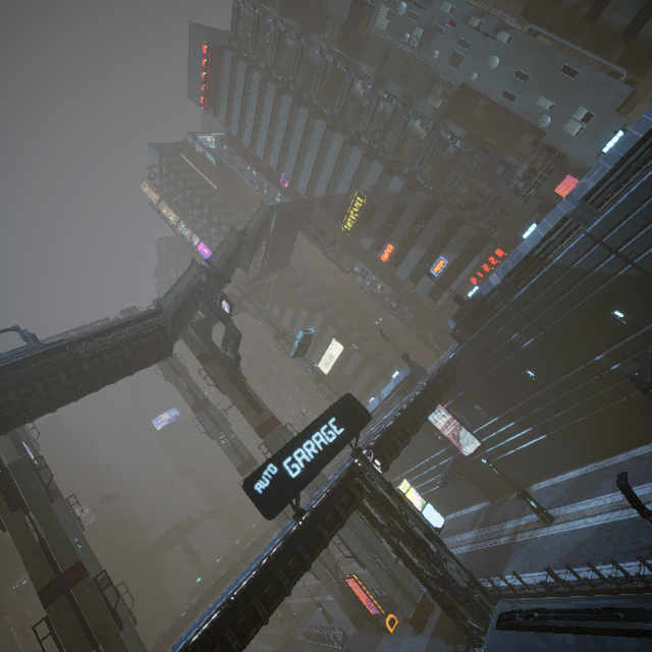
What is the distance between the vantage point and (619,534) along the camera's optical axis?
17.1 m

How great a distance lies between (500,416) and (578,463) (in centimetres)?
575

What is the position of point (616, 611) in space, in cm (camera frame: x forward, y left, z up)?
(848, -756, -743)

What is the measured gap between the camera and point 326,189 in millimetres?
41094

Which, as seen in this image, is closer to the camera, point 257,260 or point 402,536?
point 402,536

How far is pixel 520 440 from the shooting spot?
26234 millimetres

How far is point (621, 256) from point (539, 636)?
18.5 m

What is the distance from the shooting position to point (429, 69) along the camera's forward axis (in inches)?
1235

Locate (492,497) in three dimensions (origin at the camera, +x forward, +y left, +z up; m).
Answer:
(29.94, -15.30, -15.76)

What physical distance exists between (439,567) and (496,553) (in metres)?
9.81

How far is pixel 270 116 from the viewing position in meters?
42.3

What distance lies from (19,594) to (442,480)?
86775 millimetres

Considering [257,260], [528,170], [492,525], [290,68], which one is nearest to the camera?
[492,525]

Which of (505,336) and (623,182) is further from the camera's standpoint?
(505,336)

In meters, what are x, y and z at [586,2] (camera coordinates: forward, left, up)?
(24.28, -19.39, 24.09)

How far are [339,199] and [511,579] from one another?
38127 millimetres

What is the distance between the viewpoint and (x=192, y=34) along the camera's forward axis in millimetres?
45688

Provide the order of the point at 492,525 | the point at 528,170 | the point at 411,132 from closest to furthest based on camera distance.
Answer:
the point at 492,525 → the point at 528,170 → the point at 411,132

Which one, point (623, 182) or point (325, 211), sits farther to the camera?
point (325, 211)

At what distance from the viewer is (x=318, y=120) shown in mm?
37875

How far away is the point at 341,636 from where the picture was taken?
31.2 metres

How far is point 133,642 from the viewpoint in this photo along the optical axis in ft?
84.0

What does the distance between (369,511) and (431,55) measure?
39170 mm
